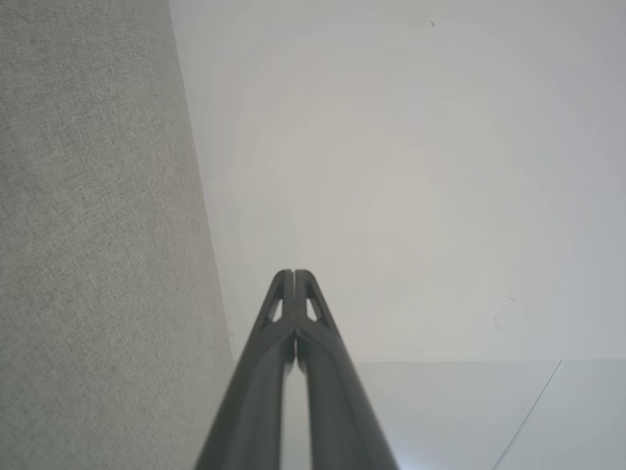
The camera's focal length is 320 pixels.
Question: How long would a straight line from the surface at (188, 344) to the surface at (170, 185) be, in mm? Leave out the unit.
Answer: 173

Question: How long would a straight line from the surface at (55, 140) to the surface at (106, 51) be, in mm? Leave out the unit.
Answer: 83

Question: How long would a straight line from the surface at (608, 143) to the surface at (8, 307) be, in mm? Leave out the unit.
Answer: 672

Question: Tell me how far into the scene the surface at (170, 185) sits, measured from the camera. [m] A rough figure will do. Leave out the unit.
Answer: 0.30

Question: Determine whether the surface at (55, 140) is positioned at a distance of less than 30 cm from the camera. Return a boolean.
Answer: true

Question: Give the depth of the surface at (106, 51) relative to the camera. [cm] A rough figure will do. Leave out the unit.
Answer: 20

